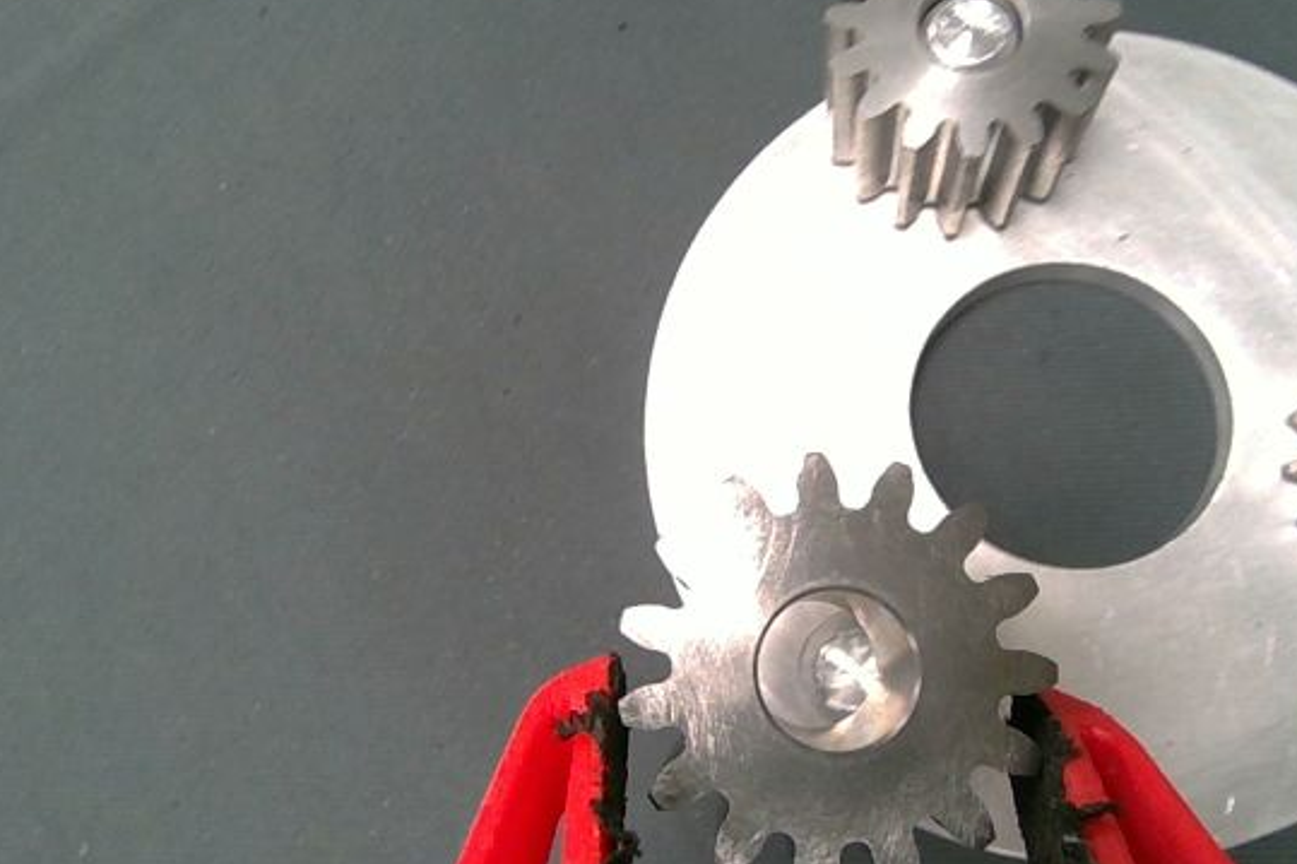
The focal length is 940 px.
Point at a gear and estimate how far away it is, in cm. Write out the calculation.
Location: (968, 56)
Edges: (830, 72), (1114, 64)
Size in the image = √((1114 − 830)² + (72 − 64)²) = 284 px
Actual size ≈ 3.9 cm
Depth = focal length × actual size ÷ size in the image = 940 × 3.9 ÷ 284 = 12.9 cm
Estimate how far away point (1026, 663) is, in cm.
8.8
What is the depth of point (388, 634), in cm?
15.7
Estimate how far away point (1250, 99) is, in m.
0.154
